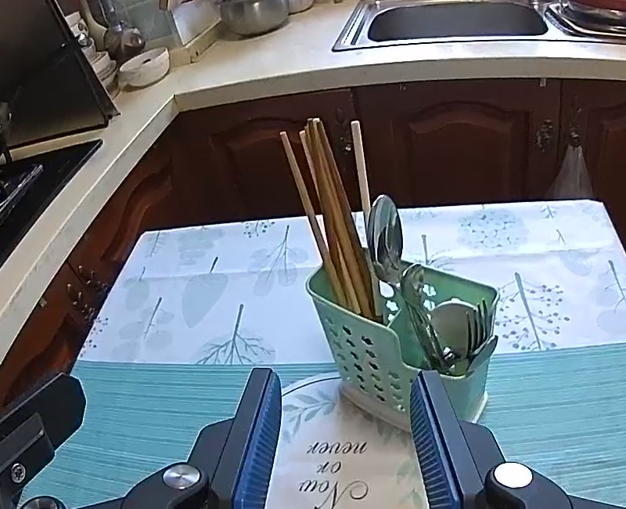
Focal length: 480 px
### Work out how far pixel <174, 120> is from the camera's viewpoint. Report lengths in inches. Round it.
Somewhere near 38 inches.

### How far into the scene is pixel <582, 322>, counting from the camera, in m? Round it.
The depth is 0.48 metres.

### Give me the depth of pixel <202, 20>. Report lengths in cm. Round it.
Approximately 110 centimetres.

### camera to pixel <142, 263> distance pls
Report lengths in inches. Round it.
It's roughly 29 inches from the lens.

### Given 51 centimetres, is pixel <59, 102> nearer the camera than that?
Nope

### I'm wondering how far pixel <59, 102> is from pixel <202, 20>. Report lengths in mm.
I'd say 436 millimetres.

